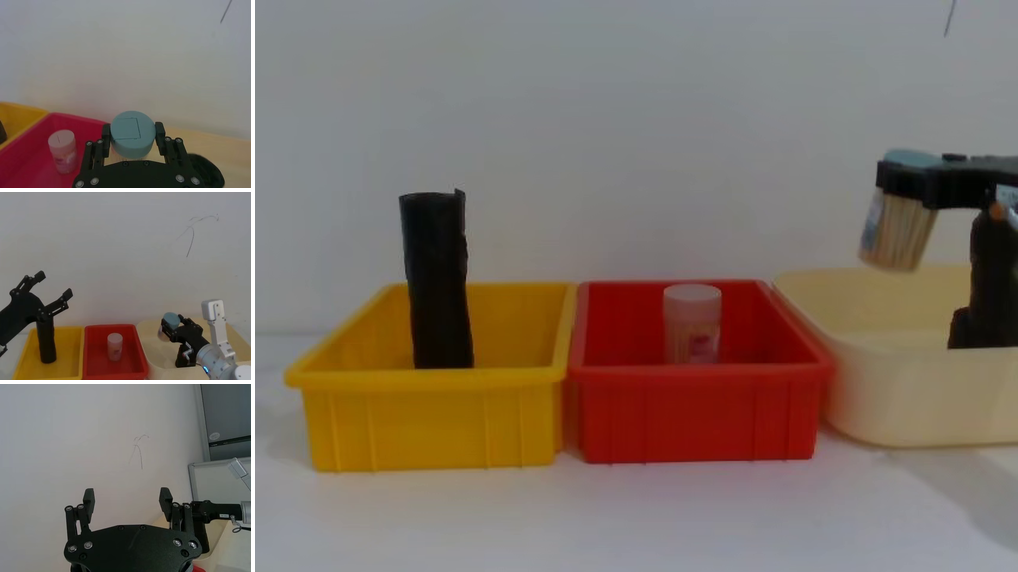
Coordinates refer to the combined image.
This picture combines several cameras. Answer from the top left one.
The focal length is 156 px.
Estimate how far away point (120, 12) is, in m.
0.343
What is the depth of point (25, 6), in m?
0.392
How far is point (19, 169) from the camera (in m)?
0.327
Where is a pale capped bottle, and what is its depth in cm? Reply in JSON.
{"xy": [62, 151], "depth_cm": 29.5}
